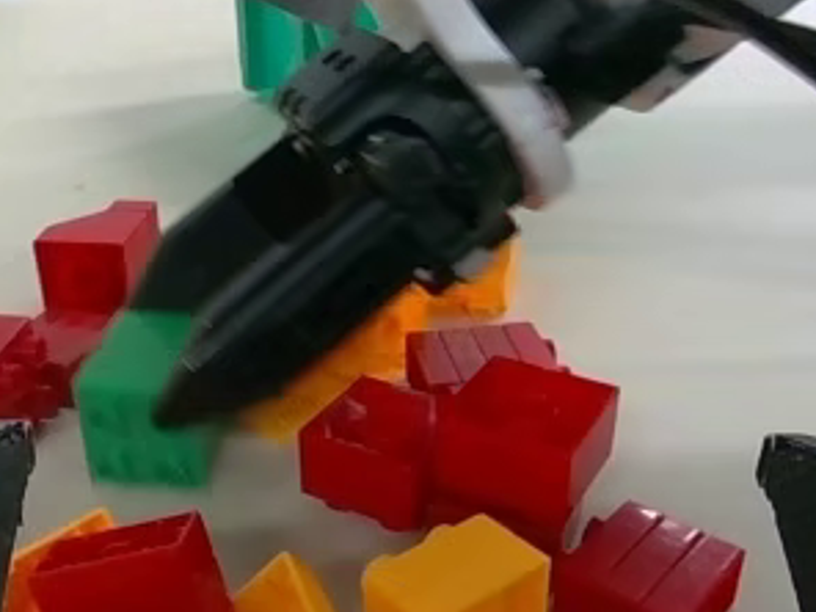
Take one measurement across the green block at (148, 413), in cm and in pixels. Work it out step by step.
Real span ≈ 4.6 cm
Edges: (148, 312), (148, 483)
Span in the image = 483 − 312 = 171 px
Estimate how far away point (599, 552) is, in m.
0.232
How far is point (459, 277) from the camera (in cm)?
26.0
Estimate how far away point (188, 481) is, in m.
0.274
